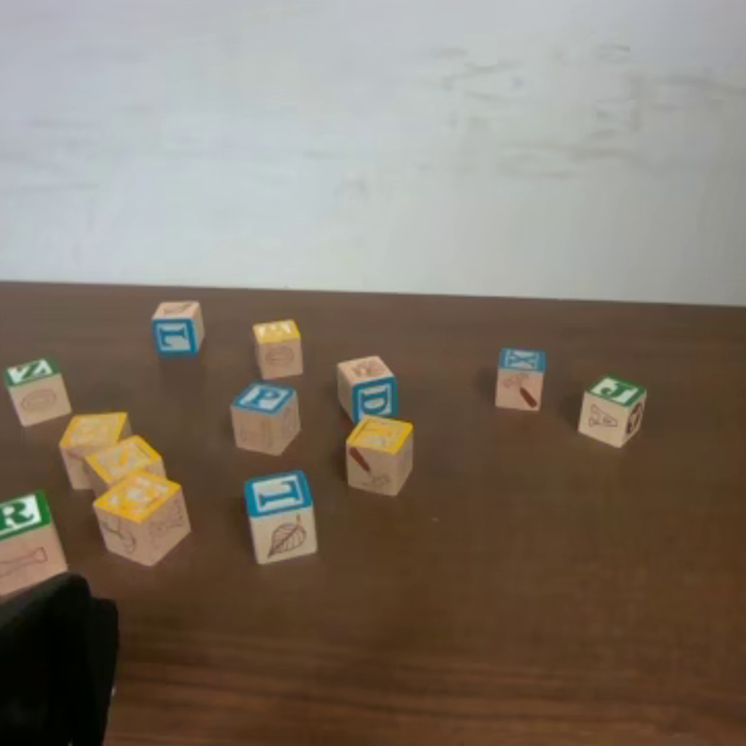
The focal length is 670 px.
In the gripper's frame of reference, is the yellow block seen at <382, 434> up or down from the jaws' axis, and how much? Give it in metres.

It's 0.117m down.

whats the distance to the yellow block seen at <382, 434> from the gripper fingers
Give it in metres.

I'd put it at 0.282m.

